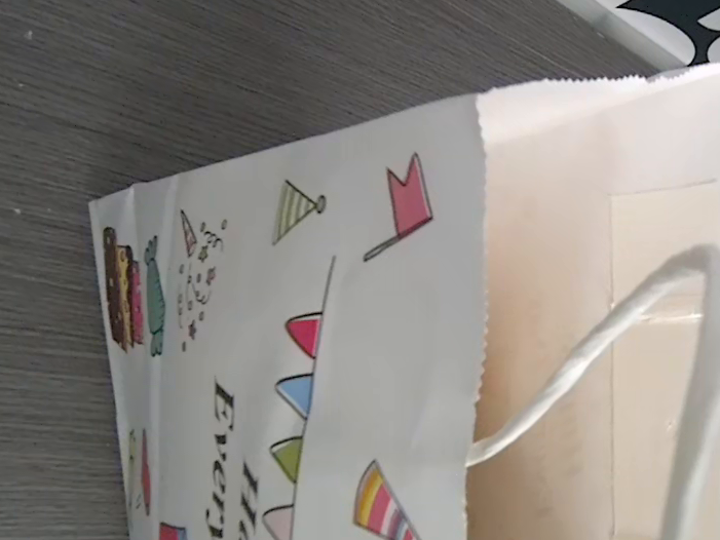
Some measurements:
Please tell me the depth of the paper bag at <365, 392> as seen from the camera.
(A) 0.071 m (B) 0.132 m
(B)
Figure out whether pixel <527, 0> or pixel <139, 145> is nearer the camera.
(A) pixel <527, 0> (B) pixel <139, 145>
(B)
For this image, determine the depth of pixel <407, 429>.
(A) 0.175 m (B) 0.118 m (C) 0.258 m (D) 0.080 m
(B)
